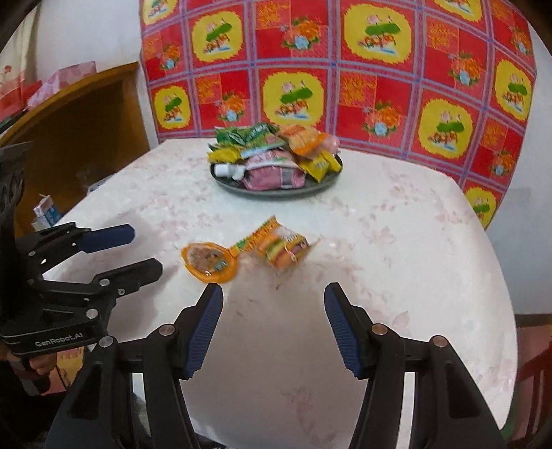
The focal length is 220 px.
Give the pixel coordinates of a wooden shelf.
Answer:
(79,134)

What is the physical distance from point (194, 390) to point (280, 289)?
9.7 centimetres

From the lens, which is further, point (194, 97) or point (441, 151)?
point (194, 97)

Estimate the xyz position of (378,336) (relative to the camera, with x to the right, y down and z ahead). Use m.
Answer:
(0.040, 0.043, 0.069)

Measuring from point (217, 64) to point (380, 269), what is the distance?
0.45m

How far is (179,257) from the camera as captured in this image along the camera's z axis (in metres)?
0.18

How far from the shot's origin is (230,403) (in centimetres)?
9.4

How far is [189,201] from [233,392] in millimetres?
212

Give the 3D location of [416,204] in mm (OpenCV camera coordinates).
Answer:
(173, -26, 228)

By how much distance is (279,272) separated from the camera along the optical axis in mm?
170

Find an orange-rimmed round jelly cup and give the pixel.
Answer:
[207, 260]

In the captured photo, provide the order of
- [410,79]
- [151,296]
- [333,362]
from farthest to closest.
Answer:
[410,79] → [151,296] → [333,362]

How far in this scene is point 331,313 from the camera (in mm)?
103

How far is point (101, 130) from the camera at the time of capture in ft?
1.54

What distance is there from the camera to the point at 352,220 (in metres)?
0.21

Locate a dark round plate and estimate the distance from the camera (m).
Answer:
(274, 193), 0.222 m

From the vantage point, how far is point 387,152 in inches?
14.11

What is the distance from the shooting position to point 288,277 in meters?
0.17

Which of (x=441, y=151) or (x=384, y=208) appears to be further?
(x=441, y=151)

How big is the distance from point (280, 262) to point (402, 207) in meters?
0.17
